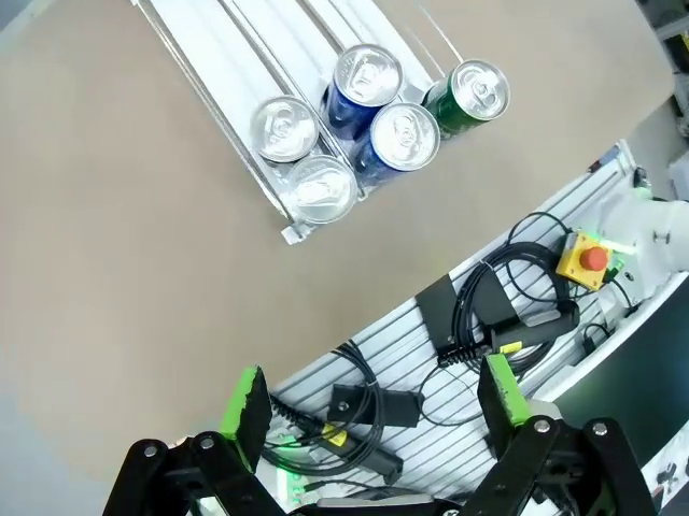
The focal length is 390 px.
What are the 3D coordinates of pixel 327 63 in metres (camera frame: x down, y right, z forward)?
(-0.215, -0.017, 0.384)

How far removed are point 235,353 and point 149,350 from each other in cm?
10.6

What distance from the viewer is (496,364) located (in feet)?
0.412

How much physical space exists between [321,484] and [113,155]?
0.572 metres

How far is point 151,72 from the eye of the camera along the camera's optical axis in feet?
1.200

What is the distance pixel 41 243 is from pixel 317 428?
48.1 cm

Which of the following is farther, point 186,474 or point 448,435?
point 448,435

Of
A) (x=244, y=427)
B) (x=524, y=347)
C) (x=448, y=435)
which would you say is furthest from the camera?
(x=448, y=435)

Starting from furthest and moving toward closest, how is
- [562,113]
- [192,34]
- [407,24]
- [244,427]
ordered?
1. [562,113]
2. [407,24]
3. [192,34]
4. [244,427]

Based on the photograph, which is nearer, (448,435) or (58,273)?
(58,273)

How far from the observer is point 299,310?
42.2 cm

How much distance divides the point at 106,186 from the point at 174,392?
0.254 metres

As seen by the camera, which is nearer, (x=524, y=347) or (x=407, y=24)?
(x=407, y=24)

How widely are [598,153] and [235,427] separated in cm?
54.5

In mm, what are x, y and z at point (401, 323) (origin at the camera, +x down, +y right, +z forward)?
(92, 87, 589)

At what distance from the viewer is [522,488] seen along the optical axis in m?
0.071

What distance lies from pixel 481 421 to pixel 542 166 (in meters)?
0.455

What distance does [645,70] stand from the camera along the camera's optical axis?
0.437 meters

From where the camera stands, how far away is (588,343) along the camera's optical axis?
61.6cm

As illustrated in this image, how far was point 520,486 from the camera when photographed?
72mm

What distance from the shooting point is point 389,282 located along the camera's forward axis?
1.408 feet

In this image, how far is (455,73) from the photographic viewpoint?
26.9cm

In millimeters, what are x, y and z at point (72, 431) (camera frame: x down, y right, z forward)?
(234, -376, 411)
